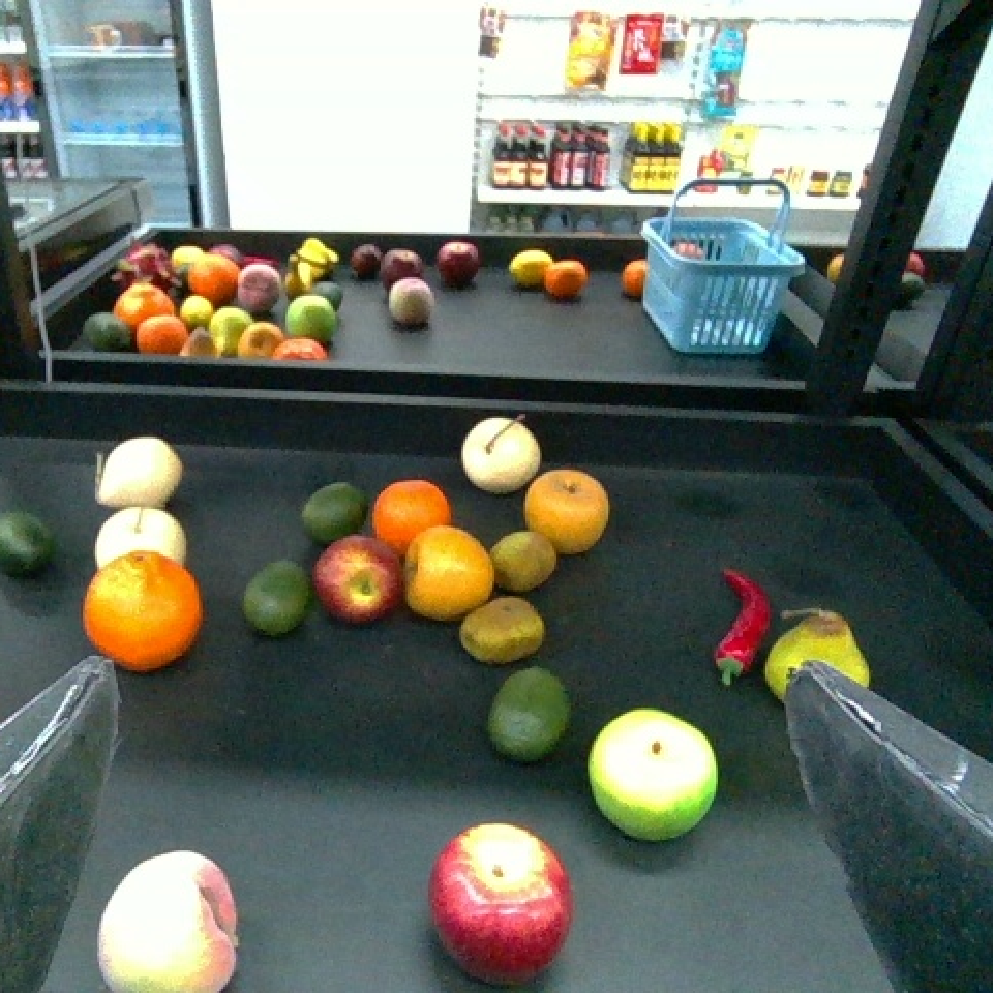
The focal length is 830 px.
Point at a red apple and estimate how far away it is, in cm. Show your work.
Position in the image: (499, 888)
Edges: (448, 953), (551, 851)
Apparent span = sqrt((551 - 448)**2 + (953 - 851)**2) = 145 px
True span ~ 8.0 cm
Depth = focal length * true span / apparent span = 830 * 8.0 / 145 = 45.8 cm
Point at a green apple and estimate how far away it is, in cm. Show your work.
Position in the image: (652, 764)
Edges: (624, 830), (679, 719)
Apparent span = sqrt((679 - 624)**2 + (830 - 719)**2) = 124 px
True span ~ 8.3 cm
Depth = focal length * true span / apparent span = 830 * 8.3 / 124 = 55.6 cm
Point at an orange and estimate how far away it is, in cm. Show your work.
Position in the image: (141, 600)
Edges: (89, 584), (195, 637)
Apparent span = sqrt((195 - 89)**2 + (637 - 584)**2) = 119 px
True span ~ 9.6 cm
Depth = focal length * true span / apparent span = 830 * 9.6 / 119 = 67.0 cm
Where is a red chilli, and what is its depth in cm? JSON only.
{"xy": [739, 646], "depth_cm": 69.3}
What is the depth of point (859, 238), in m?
0.92
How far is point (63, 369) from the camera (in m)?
1.15
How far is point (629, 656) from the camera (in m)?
0.72
